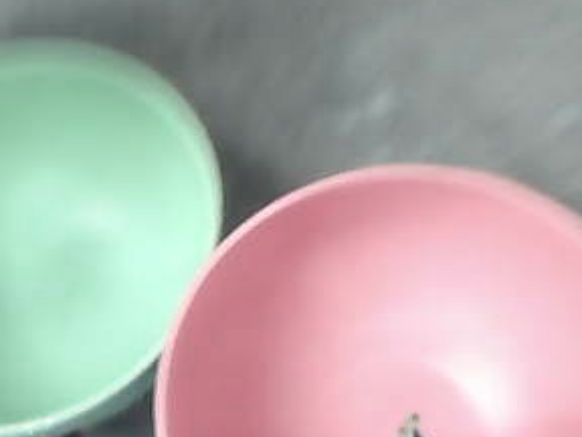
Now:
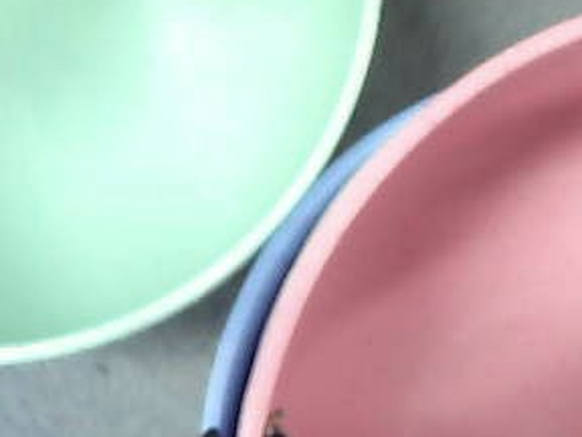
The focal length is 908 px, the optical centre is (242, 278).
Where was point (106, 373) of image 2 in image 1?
out of view
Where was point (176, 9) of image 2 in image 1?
[138, 250]
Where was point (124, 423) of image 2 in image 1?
out of view
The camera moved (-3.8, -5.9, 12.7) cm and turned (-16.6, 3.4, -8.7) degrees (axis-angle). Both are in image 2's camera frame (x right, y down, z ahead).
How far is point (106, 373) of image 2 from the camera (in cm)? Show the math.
In image 1: out of view, so can't triangulate
Depth ≈ 23.2 cm
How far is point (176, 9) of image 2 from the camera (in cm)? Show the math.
In image 1: (138, 250)
Lens distortion: small
Without the rotation = (138, 250) rotated by (16.6, -3.4, 8.7) degrees = (102, -45)
Parallax in x = 102 − 176 = -74 px
Pixels from centre = 102 − 242 = -140 px
Depth = (focal length × move right − pixels from centre × move ahead) ÷ parallax = (908 × (-3.8) − (-140) × 12.7) ÷ (-74) = (-3450.4 − (-1778)) ÷ (-74) = -1672.4 ÷ (-74) = 22.6 cm
